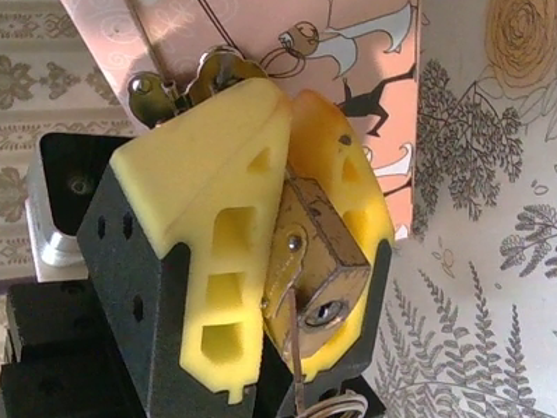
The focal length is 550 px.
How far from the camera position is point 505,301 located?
0.583ft

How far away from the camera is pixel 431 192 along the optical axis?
0.22 metres

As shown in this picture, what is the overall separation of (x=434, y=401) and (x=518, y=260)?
0.09 m

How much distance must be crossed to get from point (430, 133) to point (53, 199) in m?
0.14

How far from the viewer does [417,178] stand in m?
0.24

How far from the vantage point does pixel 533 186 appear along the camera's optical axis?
6.36 inches

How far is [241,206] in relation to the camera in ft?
0.35

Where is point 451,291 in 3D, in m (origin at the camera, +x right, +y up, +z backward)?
(0.069, -0.033, -0.213)

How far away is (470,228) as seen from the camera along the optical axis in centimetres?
19.7

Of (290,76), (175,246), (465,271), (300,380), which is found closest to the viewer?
(175,246)

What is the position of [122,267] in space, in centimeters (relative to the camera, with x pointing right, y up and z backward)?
(-3.3, -1.3, -11.7)

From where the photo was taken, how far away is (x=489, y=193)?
18.5cm

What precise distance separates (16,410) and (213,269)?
60 millimetres

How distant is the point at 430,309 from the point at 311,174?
0.14 metres

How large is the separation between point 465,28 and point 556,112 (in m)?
0.06

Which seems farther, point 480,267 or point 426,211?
point 426,211

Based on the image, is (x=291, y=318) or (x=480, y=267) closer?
(x=291, y=318)

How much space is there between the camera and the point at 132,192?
0.368 ft

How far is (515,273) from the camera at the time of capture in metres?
0.17

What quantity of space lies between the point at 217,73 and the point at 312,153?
0.04m

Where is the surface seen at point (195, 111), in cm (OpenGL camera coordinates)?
(-1.7, 2.0, -11.7)

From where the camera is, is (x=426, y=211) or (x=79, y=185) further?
(x=426, y=211)

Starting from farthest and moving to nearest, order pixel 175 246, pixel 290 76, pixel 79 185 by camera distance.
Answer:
1. pixel 79 185
2. pixel 290 76
3. pixel 175 246
